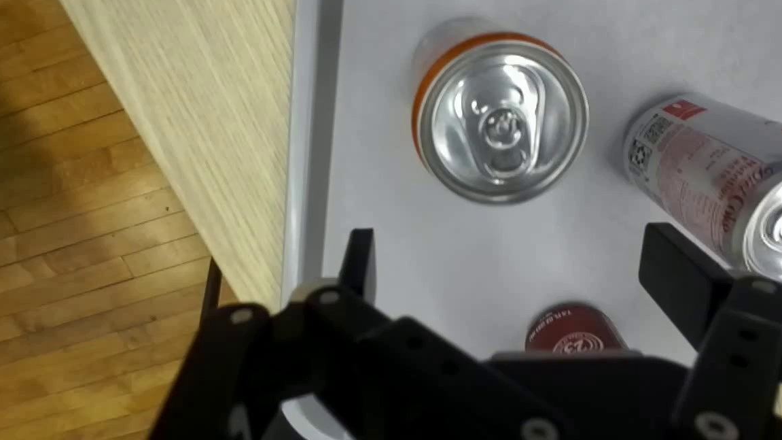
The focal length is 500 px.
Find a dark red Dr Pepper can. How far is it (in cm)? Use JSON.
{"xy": [574, 331], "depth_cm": 27.5}
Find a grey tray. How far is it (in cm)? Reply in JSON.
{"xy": [418, 243], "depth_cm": 28.7}
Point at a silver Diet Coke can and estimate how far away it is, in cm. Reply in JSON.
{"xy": [717, 168], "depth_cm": 18.9}
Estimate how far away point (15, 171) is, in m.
1.039
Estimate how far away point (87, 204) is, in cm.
106.8
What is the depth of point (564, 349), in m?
0.266
